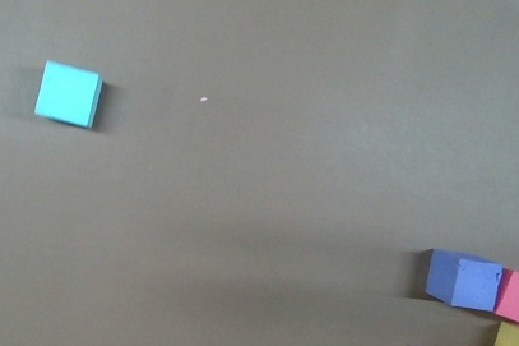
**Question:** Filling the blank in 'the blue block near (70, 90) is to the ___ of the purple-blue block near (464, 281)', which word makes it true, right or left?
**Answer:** Left.

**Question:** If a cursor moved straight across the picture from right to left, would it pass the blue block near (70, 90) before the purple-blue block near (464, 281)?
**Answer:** No.

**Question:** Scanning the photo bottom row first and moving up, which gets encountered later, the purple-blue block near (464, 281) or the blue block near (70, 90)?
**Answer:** The blue block.

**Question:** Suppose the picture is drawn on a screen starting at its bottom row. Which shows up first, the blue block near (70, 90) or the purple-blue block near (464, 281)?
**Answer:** The purple-blue block.

